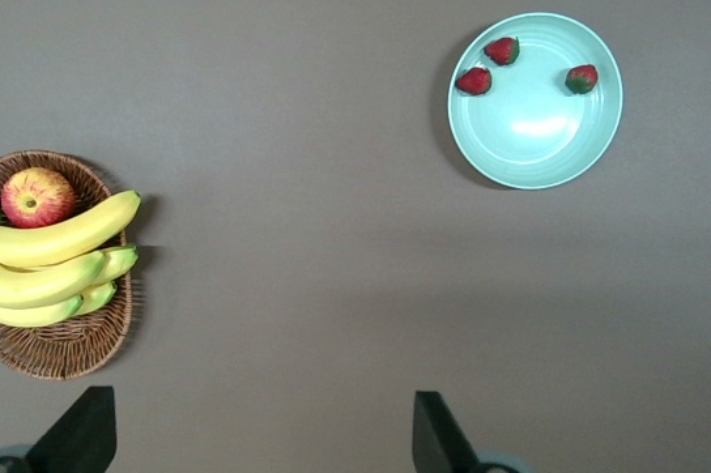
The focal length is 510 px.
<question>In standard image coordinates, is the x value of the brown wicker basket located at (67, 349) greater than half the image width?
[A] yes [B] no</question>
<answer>B</answer>
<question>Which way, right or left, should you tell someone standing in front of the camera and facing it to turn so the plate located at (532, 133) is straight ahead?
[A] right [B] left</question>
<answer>B</answer>
